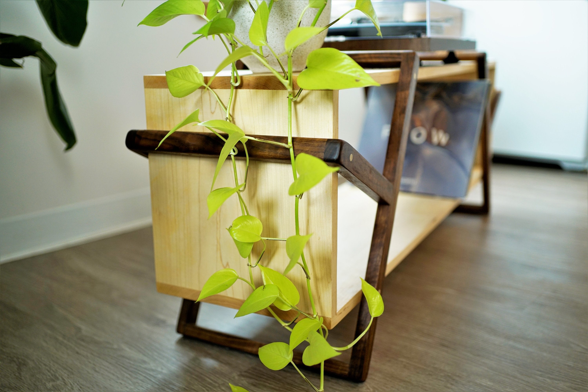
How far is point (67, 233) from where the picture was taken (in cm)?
149

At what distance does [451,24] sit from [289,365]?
3.31 feet

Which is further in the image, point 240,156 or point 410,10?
point 410,10

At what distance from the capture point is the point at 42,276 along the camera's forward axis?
4.07 feet

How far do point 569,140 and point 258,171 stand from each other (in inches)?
81.4

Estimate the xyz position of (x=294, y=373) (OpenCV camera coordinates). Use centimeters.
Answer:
(0, 31, 81)

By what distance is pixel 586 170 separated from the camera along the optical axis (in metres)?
2.22

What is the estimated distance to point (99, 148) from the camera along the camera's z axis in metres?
1.56

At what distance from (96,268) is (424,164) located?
1.04 metres

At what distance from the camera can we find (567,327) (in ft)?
3.12

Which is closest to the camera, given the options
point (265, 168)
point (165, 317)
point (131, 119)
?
point (265, 168)

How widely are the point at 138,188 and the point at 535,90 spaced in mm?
1865

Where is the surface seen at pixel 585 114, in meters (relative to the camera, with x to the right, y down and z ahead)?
(1.37, -0.38, 2.16)

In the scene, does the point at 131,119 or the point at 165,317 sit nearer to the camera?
the point at 165,317

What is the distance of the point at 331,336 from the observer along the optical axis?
94 centimetres

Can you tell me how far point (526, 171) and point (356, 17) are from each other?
1.57 m

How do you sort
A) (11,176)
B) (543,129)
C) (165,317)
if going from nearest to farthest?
(165,317), (11,176), (543,129)

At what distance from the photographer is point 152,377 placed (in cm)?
80

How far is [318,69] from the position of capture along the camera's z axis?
57 cm

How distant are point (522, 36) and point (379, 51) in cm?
82

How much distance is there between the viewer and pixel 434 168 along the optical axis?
4.82 feet

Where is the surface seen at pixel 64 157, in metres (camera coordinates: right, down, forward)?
(-0.73, -0.12, 1.47)

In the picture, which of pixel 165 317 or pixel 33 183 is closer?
pixel 165 317
